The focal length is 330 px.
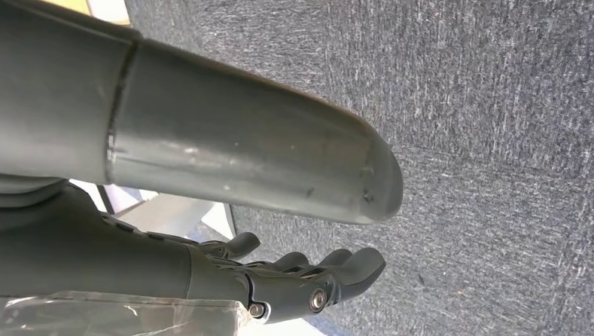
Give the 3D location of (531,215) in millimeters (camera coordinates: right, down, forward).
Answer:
(452, 92, 625)

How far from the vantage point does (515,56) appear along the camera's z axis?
1.797 ft

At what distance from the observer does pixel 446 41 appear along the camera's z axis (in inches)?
24.13

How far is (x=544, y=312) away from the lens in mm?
681

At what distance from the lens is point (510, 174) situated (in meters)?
0.623

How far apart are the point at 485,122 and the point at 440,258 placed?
14.40 inches

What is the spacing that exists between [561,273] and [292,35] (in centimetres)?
80.3

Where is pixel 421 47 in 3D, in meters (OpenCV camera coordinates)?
(0.246, -0.240, 0.647)

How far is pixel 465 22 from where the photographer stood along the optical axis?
1.898ft

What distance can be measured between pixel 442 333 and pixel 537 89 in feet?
2.262

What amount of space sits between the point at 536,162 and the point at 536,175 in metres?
0.027

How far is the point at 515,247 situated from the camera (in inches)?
26.41

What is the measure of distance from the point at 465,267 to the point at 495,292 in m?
0.078

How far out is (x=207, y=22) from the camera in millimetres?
1095

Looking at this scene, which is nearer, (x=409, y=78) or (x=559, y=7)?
(x=559, y=7)

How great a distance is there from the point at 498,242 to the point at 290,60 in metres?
0.674

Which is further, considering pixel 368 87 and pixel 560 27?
pixel 368 87

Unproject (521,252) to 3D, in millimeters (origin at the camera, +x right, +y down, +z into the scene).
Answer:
(461, 173, 665)

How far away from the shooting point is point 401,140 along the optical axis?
0.759 m

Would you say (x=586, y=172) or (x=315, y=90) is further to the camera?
(x=315, y=90)

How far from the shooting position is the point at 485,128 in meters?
0.622
